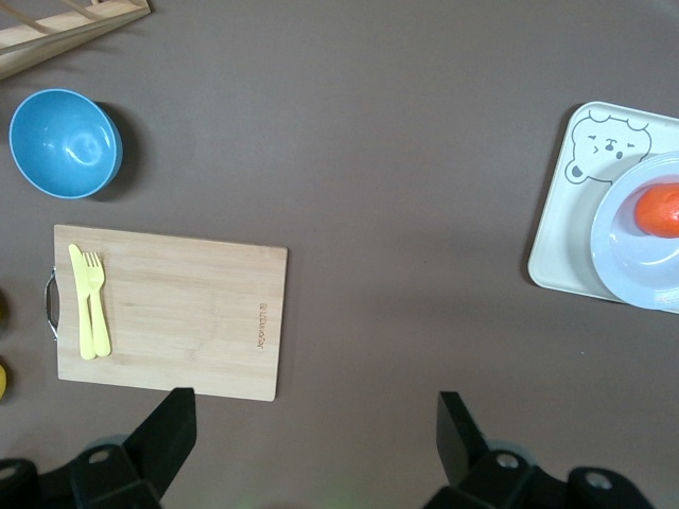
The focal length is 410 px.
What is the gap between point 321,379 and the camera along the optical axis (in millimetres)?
637

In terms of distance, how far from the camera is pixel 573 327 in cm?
62.7

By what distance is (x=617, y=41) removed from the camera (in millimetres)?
554

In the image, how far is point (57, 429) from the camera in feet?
2.123

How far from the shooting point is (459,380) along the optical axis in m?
0.640

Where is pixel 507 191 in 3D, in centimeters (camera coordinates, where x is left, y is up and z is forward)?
(-23.7, 9.7, 58.9)

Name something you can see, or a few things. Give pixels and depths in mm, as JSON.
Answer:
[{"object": "blue bowl", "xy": [64, 143], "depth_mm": 550}, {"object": "plate", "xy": [626, 264], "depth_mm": 607}, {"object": "orange", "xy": [660, 210], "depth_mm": 536}, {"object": "cream bear-printed tray", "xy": [561, 240], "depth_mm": 599}]

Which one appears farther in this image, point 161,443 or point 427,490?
point 427,490

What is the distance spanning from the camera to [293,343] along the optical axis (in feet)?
2.054

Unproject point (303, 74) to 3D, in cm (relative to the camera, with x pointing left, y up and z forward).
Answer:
(5.3, 25.0, 55.6)

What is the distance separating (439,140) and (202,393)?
20.31 inches

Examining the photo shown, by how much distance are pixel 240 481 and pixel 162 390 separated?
0.199 meters

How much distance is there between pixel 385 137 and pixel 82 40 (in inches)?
16.56

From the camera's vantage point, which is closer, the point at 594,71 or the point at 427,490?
the point at 594,71

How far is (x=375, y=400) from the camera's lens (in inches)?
25.38

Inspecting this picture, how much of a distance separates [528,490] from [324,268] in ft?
1.689

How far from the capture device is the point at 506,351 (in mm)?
633

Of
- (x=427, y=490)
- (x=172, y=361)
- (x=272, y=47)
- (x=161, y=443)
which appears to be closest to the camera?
(x=161, y=443)
